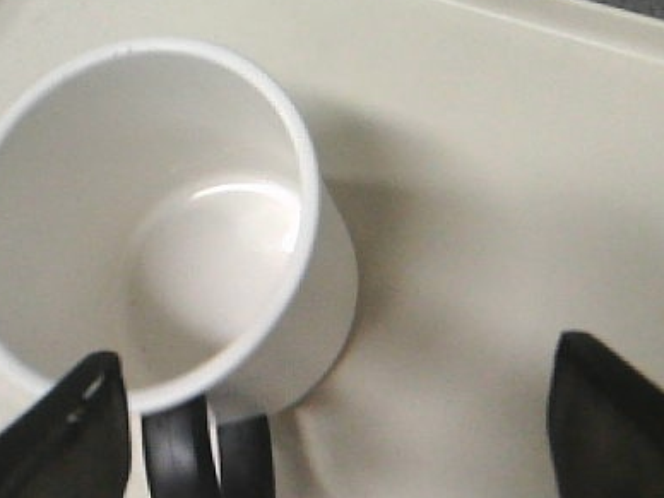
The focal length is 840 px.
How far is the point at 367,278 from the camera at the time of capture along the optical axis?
0.278m

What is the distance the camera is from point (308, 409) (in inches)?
10.62

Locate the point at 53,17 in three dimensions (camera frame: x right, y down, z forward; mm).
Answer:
(-113, -93, 336)

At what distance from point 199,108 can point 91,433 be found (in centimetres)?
16.3

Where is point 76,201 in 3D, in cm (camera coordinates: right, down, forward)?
(-7.7, -1.5, 25.5)

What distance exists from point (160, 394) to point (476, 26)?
180 millimetres

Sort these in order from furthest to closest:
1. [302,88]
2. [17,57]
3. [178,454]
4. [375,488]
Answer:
1. [17,57]
2. [302,88]
3. [375,488]
4. [178,454]

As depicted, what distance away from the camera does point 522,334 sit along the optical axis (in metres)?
0.264

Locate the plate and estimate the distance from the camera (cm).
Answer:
[524,180], 27.8 cm

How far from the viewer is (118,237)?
28.6 cm

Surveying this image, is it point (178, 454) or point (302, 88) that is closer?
point (178, 454)

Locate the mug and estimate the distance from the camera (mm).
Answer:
[132,213], 288 mm

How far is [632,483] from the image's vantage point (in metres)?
0.091

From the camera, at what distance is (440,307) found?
0.271m

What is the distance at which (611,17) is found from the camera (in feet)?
0.918

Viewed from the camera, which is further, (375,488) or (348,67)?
(348,67)

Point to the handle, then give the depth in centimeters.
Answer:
(209, 486), 19.6 centimeters

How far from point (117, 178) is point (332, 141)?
0.076 meters

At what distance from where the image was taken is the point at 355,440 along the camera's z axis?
26.5cm
